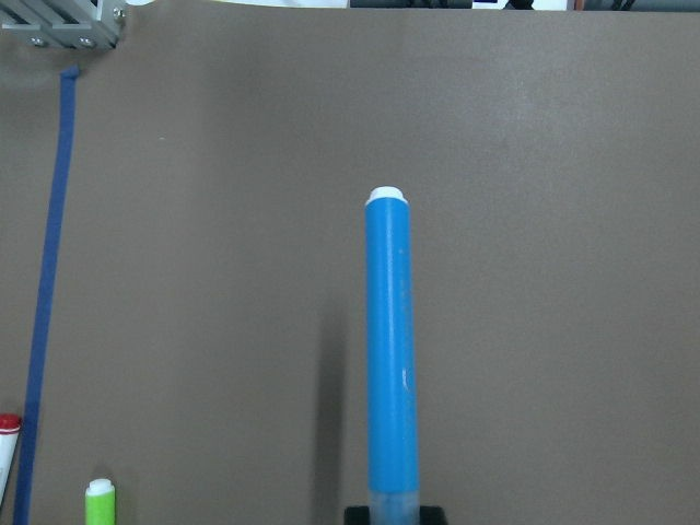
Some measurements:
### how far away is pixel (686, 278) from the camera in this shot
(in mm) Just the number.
277

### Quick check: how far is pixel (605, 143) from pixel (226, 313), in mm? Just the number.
241

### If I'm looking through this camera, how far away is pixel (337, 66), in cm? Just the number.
30.9

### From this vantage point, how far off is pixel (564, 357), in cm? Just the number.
28.0

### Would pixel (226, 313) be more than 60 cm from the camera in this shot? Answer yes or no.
No.

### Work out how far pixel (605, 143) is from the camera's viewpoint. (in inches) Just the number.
11.3

